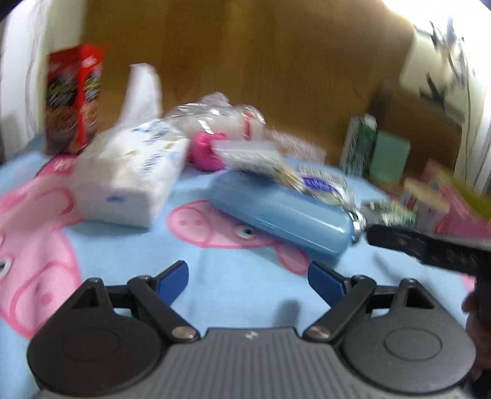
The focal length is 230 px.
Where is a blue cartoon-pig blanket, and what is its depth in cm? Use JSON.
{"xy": [239, 288], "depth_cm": 16.0}
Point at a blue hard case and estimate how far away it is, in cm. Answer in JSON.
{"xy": [282, 212], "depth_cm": 20.0}
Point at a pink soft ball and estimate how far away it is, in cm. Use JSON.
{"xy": [206, 150], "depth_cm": 28.6}
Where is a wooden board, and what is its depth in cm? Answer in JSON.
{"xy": [245, 61], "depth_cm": 38.4}
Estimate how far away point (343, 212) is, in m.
0.207
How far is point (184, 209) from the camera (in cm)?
22.7
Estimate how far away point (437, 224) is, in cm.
24.7
